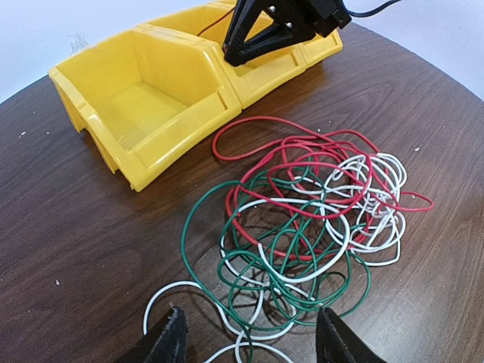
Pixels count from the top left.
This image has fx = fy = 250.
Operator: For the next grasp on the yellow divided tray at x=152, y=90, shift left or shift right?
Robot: left
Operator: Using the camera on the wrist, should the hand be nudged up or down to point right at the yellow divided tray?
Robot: up
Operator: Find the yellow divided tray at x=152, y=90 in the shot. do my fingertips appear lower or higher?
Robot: lower
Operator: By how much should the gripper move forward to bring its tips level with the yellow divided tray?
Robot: 244 millimetres
